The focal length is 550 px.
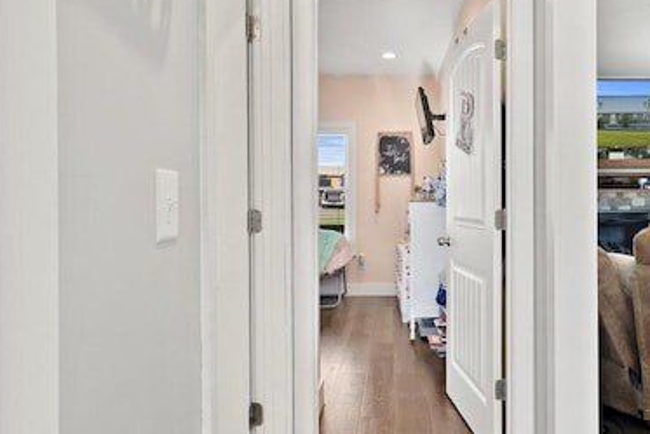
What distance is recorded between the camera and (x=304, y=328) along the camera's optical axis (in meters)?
2.10

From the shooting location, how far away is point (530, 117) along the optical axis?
199 centimetres

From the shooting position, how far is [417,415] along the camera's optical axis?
272 cm

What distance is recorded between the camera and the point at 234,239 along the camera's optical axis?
2.00 metres

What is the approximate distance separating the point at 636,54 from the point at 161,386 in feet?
17.6

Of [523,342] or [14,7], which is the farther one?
[523,342]

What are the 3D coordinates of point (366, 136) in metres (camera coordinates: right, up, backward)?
(0.50, 0.93, -6.36)

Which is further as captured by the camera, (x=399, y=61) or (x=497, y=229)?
(x=399, y=61)

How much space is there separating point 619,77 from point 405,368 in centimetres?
386

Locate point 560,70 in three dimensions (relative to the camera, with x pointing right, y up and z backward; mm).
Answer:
(764, 477, -1691)

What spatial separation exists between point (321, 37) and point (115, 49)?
4.52 meters

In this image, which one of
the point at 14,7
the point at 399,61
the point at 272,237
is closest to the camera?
the point at 14,7

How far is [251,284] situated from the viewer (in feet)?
6.65

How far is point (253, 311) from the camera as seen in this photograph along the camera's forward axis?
2026 mm

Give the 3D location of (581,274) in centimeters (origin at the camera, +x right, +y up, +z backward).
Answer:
(83, -19, -169)

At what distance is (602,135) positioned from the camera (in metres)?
5.18

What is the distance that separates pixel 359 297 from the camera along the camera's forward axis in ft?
20.4

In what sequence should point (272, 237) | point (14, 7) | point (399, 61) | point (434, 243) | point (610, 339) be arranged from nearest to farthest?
point (14, 7)
point (272, 237)
point (610, 339)
point (434, 243)
point (399, 61)

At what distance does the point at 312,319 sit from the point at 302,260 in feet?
0.76

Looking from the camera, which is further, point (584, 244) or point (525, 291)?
point (525, 291)

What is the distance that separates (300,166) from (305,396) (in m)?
0.85

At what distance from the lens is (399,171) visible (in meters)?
6.30

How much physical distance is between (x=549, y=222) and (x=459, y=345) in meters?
1.17
